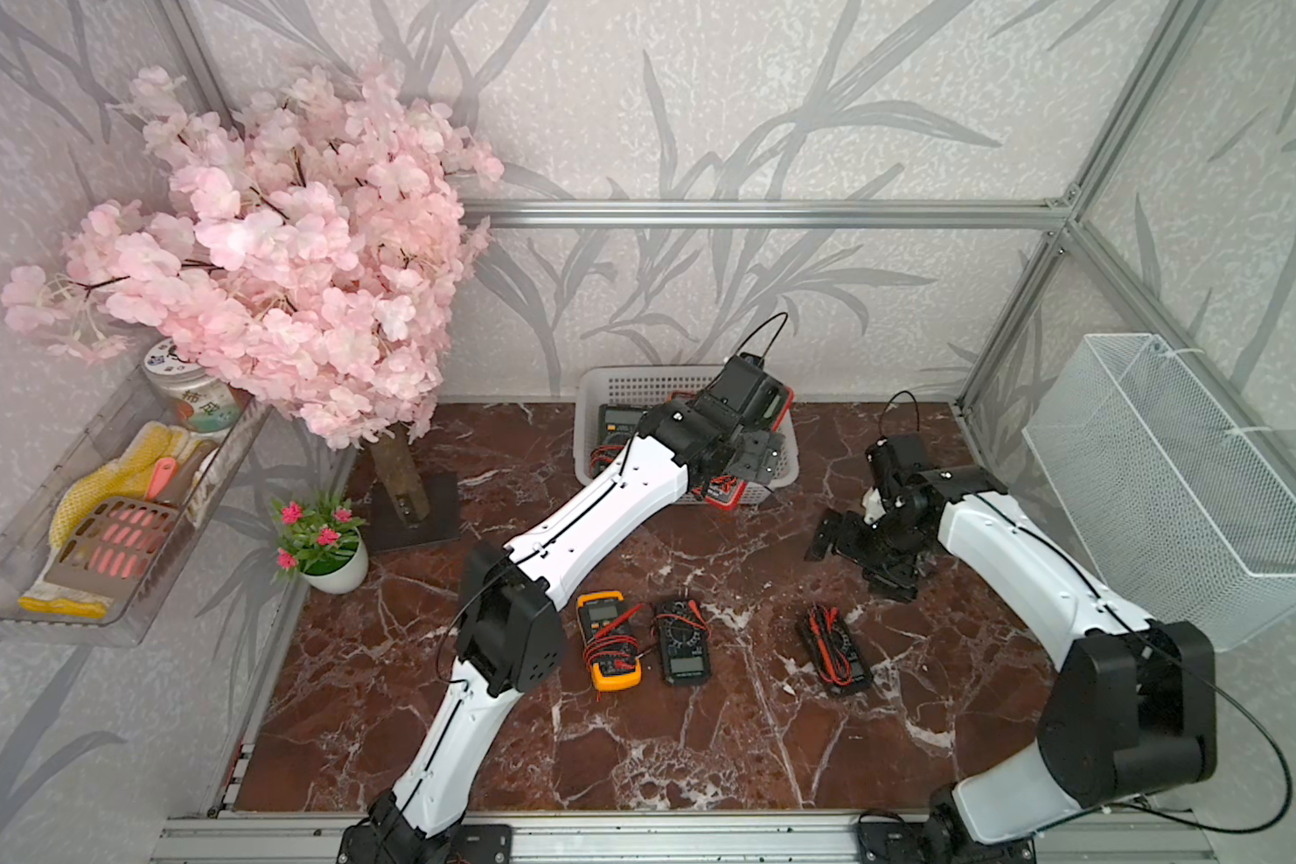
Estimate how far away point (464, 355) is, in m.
1.193
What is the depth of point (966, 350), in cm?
119.1
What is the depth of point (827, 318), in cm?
114.5
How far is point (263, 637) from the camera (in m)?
0.979
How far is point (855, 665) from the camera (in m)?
0.881
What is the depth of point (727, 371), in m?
0.675
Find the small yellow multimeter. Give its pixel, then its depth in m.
(612, 653), 0.872 m
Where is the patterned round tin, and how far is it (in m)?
(216, 407), 0.736 m
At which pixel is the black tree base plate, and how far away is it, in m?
(385, 523), 1.048 m
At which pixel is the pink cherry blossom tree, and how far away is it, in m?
(313, 236), 0.536 m
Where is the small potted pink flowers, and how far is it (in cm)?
(321, 542), 87.8 cm
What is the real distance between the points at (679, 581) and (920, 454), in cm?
42.0
